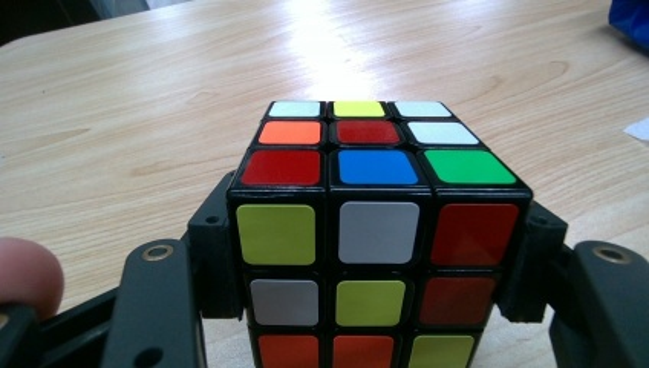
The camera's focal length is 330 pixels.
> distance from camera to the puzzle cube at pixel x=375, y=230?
The camera depth at the puzzle cube at pixel x=375, y=230 is 6.0 centimetres.
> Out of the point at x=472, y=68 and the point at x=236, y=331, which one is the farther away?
When the point at x=472, y=68 and the point at x=236, y=331 are compared by camera distance, the farther is the point at x=472, y=68.
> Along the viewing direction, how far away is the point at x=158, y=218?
Relative to the camera, the point at x=158, y=218 sits at a depth of 15.6 centimetres.
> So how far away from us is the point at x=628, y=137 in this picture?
Along the camera's viewing axis, the point at x=628, y=137 is 15.5 centimetres out.
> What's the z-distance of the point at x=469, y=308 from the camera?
The z-distance from the camera to the point at x=469, y=308 is 7.0 centimetres.
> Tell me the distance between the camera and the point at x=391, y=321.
The point at x=391, y=321 sits 7.1 centimetres from the camera.
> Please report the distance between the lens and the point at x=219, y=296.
The point at x=219, y=296 appears at a camera distance of 7.1 centimetres.
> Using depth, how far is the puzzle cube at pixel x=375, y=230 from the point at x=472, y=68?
Measured in 3D, the distance from the puzzle cube at pixel x=375, y=230 to the point at x=472, y=68 is 18.5 centimetres.
